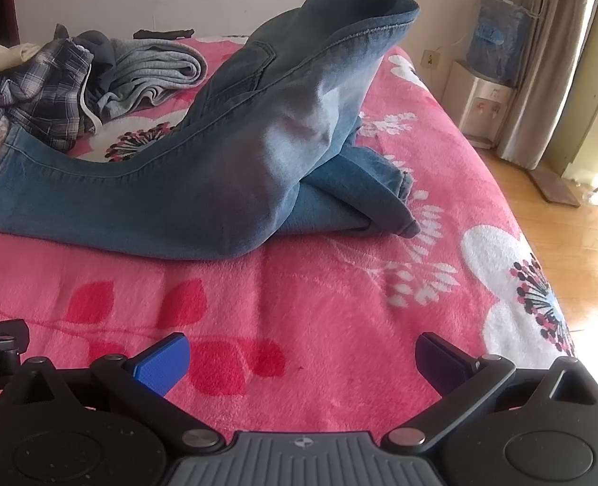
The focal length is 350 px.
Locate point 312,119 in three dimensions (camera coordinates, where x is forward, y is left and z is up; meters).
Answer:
(0.238, -0.009, 0.086)

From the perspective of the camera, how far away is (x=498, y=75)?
1.350 m

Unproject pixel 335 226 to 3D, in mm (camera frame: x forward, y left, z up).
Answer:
(299, -30, 13)

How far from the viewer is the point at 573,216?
128.3 centimetres

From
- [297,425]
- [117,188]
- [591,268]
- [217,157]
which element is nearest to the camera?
[297,425]

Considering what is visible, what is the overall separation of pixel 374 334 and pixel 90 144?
0.412 metres

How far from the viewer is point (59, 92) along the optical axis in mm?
330

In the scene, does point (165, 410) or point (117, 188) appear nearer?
point (165, 410)

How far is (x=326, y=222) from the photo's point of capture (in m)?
0.295

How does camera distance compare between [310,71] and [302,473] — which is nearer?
[302,473]

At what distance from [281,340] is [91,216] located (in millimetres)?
217

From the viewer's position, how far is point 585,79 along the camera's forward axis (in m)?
1.174

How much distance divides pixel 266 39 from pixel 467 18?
166.4 cm

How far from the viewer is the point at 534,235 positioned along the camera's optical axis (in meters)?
1.154

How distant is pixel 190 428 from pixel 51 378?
4.2 cm

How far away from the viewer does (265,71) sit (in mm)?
268

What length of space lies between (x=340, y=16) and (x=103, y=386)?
0.305m

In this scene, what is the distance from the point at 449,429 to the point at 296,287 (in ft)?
0.701

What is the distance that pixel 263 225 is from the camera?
267 mm

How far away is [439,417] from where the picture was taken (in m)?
0.063

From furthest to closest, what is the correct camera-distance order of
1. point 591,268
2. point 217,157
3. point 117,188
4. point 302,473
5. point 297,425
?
point 591,268, point 117,188, point 217,157, point 297,425, point 302,473

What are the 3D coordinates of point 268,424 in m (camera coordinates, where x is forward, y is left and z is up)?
(0.192, 0.019, -0.107)

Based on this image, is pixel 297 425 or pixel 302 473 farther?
pixel 297 425
